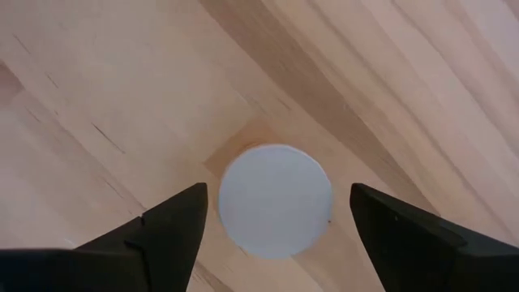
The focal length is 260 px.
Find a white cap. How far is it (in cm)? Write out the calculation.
Position in the image: (274, 201)
Edges: (218, 201), (332, 201)
Apparent size = 332 − 218 = 114 px
Real size ≈ 4.4 cm
Depth = focal length × real size / apparent size = 260 × 4.4 / 114 = 10.0 cm
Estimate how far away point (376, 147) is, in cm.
17.0
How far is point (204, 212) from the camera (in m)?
0.10
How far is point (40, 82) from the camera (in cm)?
15.5
